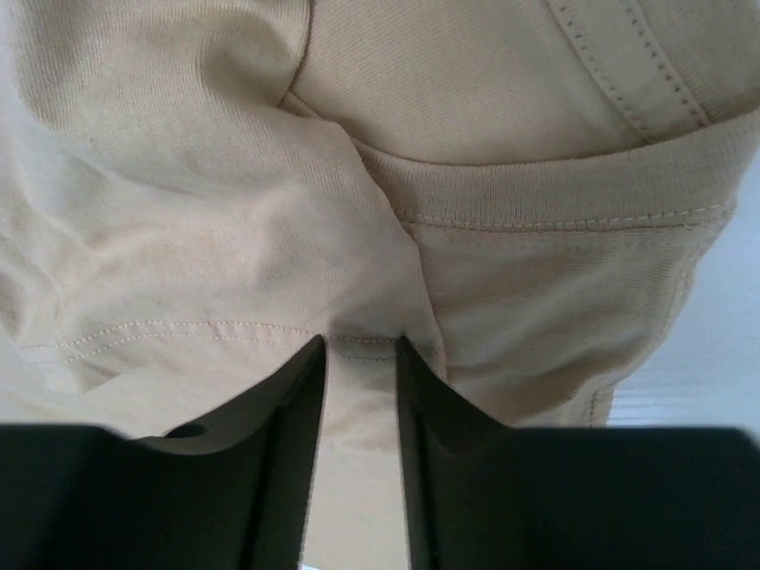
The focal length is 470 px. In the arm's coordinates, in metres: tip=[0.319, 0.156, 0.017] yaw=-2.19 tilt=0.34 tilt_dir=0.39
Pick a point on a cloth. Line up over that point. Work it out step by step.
Cloth: pixel (492, 181)
Where the gripper would land: (361, 342)
Error right in the image: about 0.032 m
Error up in the image: about 0.060 m
Image right, in the arm's axes = (cos(yaw), sin(yaw)) = (cos(-2.19), sin(-2.19)) = (-0.580, -0.814)
Image up, in the arm's axes = (-sin(yaw), cos(yaw)) = (0.814, -0.580)
Move = error right * image right + error up * image up = 0.032 * (-0.580, -0.814) + 0.060 * (0.814, -0.580) = (0.030, -0.061) m
New position = tip + move = (0.319, 0.156) + (0.030, -0.061) = (0.349, 0.095) m
Length of the move = sqrt(0.030^2 + (-0.061)^2) = 0.068 m
Lined up already (within 0.02 m)? 0.068 >= 0.02, so no
